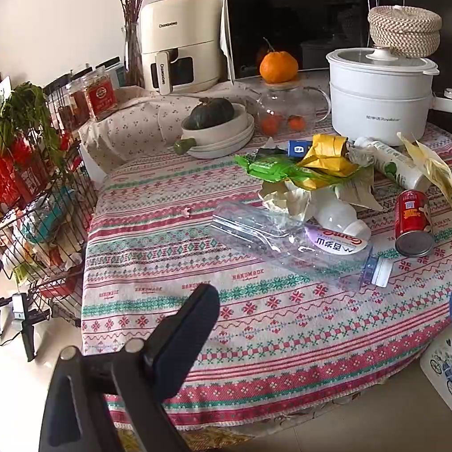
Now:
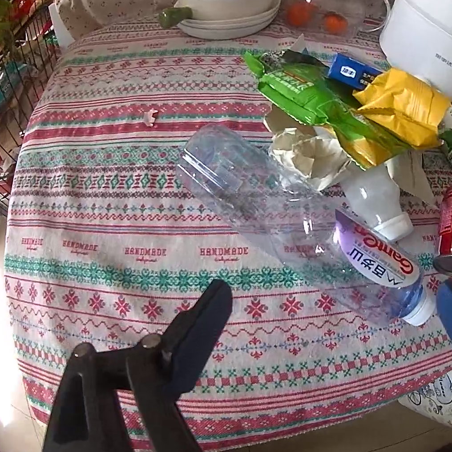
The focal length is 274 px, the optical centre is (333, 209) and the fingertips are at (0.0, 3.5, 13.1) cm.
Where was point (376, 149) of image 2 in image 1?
[316, 181]
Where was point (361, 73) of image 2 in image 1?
[306, 147]
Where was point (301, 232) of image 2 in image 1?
[297, 254]
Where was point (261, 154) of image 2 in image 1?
[263, 215]
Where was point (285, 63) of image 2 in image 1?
[261, 156]
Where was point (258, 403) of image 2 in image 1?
[280, 363]
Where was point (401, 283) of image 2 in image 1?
[353, 250]
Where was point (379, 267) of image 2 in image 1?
[336, 244]
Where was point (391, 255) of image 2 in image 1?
[344, 237]
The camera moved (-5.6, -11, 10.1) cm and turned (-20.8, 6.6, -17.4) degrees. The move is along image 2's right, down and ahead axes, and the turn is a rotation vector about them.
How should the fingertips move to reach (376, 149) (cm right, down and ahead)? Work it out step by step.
In image 1: (316, 181)
Lens distortion: small
Corrected for the turn = (316, 181) rotated by (20.8, -6.6, 17.4) degrees = (307, 62)
Shift in y = 62 − 149 = -87 px
Pixels from centre = 62 − 209 = -147 px
Depth = (focal length × move down − pixels from centre × move ahead) / shift = (274 × (-11) − (-147) × 10.1) / (-87) = (-3014 − (-1484.7)) / (-87) = -1529.3 / (-87) = 17.6 cm
Right of the camera ≈ 2.8 cm
Down from the camera ≈ -4.0 cm
Offset = (right, down, depth) − fingertips = (2.8, -4.0, 17.6) − (0.0, 3.5, 13.1) = (2.8, -7.5, 4.5) cm
If I closed now, would that point be between the fingertips? no
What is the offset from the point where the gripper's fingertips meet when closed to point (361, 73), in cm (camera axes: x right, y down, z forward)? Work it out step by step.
In image 1: (306, 147)
Lens distortion: too large to triangulate
Estimated depth ≈ 22.1 cm
Right of the camera ≈ 2.5 cm
Down from the camera ≈ -12.1 cm
Offset = (right, down, depth) − fingertips = (2.5, -12.1, 22.1) − (0.0, 3.5, 13.1) = (2.5, -15.6, 9.0) cm
If I closed now, would that point be between the fingertips? no
